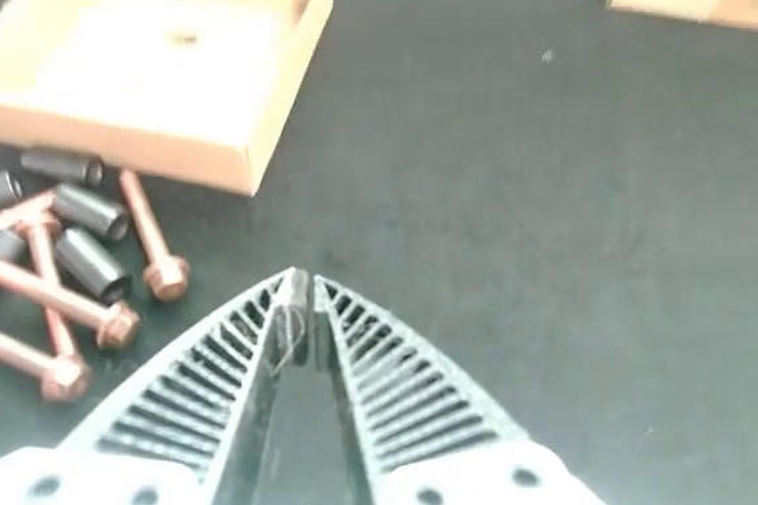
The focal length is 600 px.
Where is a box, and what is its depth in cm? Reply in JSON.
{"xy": [283, 99], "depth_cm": 32.2}
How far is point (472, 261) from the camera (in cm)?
28.8
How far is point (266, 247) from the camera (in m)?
0.289
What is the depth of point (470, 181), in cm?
31.3
